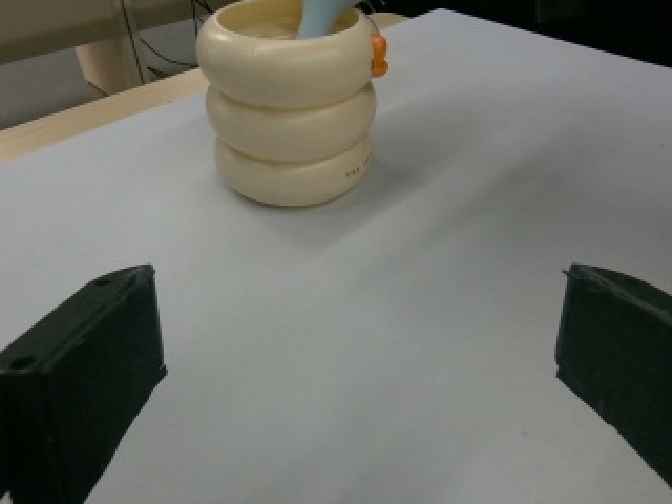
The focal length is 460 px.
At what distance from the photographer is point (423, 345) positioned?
0.218m

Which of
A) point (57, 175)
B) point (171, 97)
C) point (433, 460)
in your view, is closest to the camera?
point (433, 460)

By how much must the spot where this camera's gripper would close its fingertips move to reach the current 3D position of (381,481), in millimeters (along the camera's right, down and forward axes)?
(11, 80, 60)

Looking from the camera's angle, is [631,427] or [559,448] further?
[559,448]

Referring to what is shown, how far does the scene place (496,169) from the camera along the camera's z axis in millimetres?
325

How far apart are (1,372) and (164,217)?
9.08 inches

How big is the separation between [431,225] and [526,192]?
0.253 feet

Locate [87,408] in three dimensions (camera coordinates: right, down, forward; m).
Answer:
(-0.038, 0.024, 0.068)

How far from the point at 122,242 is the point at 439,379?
190 millimetres

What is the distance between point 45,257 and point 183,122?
15.8 centimetres

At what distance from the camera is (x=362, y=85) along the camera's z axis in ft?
0.810

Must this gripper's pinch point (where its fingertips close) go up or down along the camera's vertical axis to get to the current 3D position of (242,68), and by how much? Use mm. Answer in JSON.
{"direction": "up", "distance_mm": 99}

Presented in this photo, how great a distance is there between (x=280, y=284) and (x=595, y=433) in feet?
0.517

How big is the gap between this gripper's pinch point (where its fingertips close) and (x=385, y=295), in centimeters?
12.8

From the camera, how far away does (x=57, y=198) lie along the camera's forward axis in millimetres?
287

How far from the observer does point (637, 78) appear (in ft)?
1.435

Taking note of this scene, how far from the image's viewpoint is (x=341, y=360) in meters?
0.211

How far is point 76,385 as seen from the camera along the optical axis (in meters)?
0.066

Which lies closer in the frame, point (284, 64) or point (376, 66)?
point (284, 64)

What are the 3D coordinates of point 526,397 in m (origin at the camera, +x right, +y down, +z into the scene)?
(0.083, 0.064, 0.201)

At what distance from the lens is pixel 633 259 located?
26.4 centimetres

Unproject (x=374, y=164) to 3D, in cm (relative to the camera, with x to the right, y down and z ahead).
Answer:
(2.7, -6.2, 32.4)

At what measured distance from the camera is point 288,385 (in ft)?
0.659

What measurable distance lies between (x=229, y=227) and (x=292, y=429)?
0.131 meters

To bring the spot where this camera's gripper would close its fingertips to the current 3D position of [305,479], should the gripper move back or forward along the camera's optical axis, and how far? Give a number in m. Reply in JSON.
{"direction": "forward", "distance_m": 0.059}

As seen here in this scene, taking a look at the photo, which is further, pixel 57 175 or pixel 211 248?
pixel 57 175

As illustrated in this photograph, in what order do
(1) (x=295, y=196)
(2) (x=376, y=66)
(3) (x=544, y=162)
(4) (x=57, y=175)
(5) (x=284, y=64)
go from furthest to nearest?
(3) (x=544, y=162)
(4) (x=57, y=175)
(1) (x=295, y=196)
(2) (x=376, y=66)
(5) (x=284, y=64)
